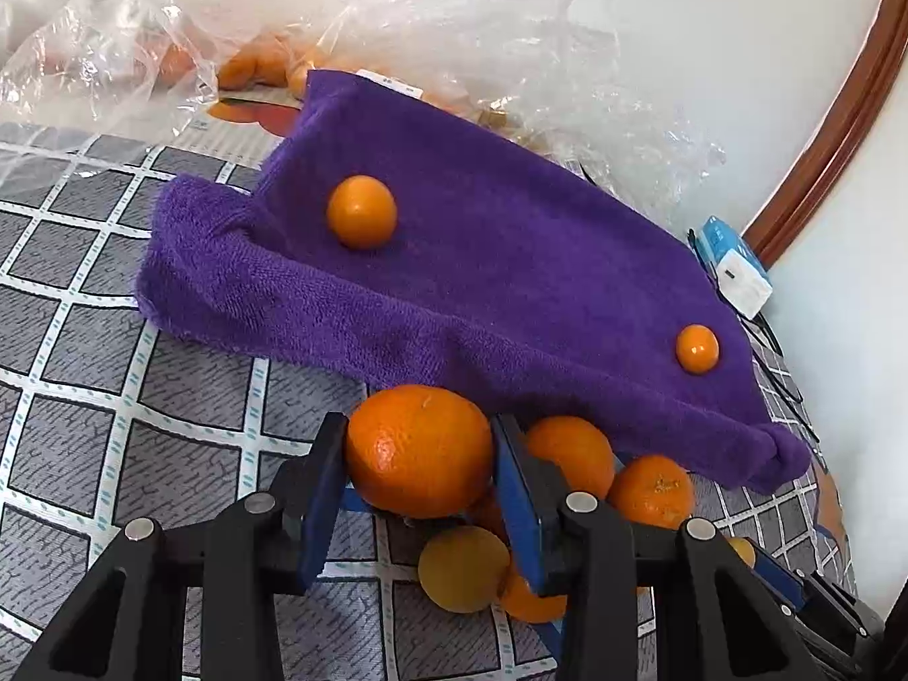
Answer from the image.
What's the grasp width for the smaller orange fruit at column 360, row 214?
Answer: 3.1cm.
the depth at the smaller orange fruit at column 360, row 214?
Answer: 17.2cm.
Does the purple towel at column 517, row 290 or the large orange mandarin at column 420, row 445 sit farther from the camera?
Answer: The purple towel.
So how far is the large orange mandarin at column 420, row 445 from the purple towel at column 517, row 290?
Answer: 13.9cm.
